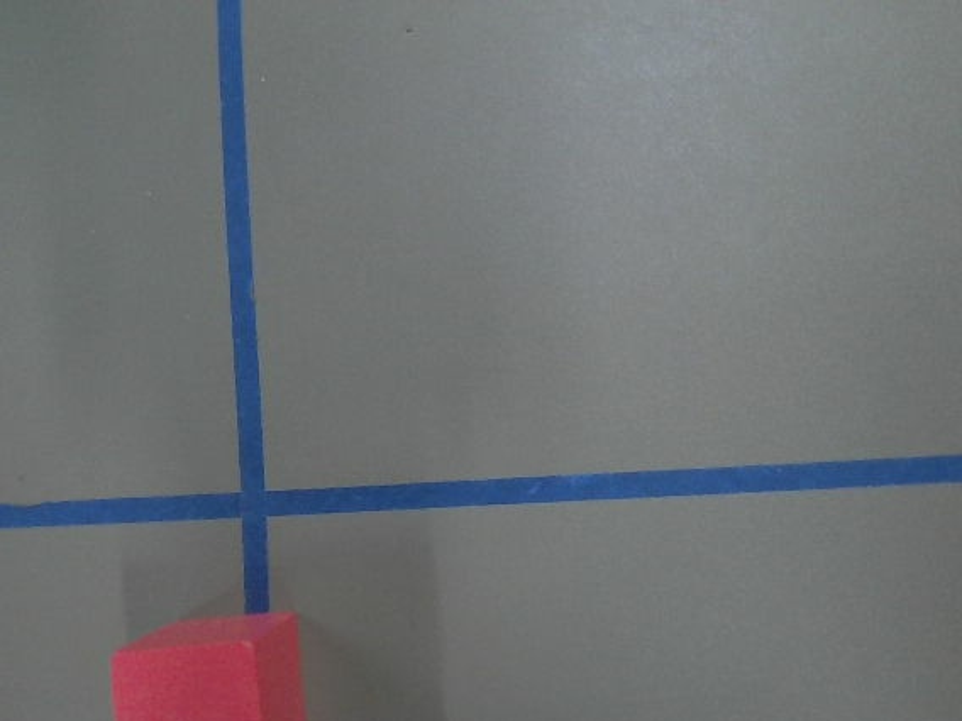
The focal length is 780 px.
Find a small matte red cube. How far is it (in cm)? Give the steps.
Location: (207, 693)
Edges: (115, 719), (302, 703)
Apparent span = √((302 − 115)² + (719 − 703)²) = 188 px
Real span ≈ 6.6 cm
Distance = focal length × real span ÷ apparent span = 780 × 6.6 ÷ 188 = 27.4 cm
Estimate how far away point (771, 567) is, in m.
0.287
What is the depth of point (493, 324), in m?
0.304
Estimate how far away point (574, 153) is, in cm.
30.5
